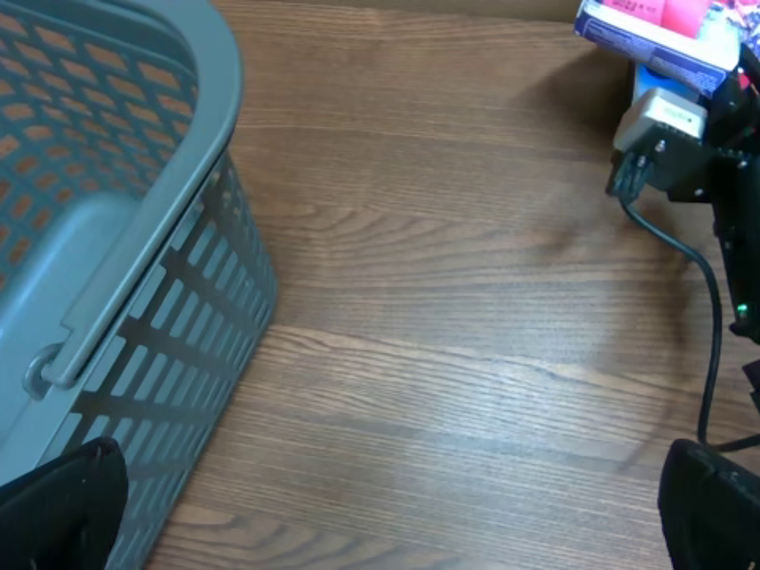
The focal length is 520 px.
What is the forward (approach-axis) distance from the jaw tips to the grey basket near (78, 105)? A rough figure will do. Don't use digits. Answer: Three hundred one millimetres
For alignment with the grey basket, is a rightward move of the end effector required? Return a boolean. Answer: False
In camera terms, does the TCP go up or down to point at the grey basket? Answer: Up
